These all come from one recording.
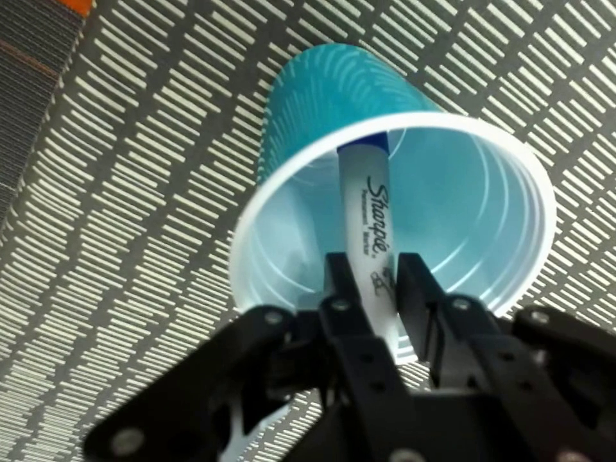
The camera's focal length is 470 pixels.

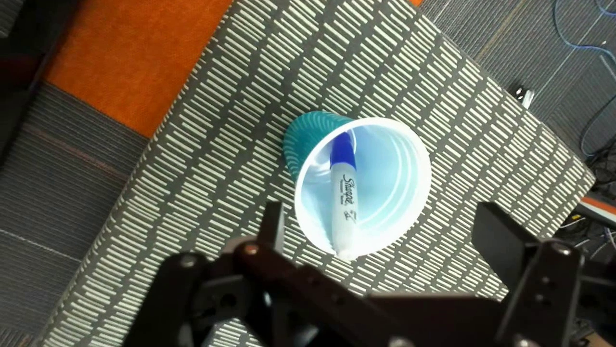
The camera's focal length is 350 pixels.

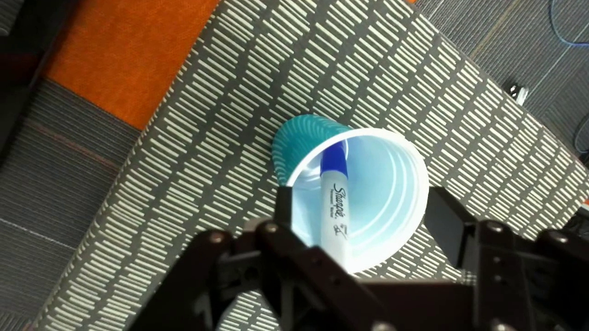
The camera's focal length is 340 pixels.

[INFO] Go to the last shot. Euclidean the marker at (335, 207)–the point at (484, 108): 21.6 centimetres
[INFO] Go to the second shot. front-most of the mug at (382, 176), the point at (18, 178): The mug at (382, 176)
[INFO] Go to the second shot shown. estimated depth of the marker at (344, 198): 25.3 centimetres
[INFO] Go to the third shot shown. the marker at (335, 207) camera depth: 22.7 centimetres
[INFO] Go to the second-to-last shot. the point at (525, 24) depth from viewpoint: 101.6 centimetres
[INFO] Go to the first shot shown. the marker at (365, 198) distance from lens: 17.4 centimetres
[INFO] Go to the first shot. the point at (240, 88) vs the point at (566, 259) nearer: The point at (240, 88)
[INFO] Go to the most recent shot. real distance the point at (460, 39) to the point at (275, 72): 85.7 centimetres
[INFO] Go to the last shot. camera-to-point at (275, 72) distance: 27.9 centimetres
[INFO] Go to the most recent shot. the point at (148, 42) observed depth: 70.4 centimetres
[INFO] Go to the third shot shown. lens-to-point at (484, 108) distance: 34.0 centimetres
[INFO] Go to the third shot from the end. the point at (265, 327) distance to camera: 11.5 centimetres
